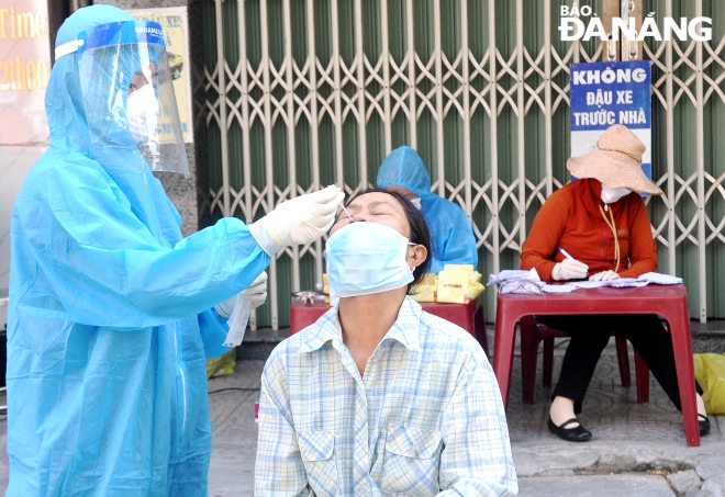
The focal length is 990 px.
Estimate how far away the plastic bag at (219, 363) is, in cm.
599.6
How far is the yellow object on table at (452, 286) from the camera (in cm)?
439.1
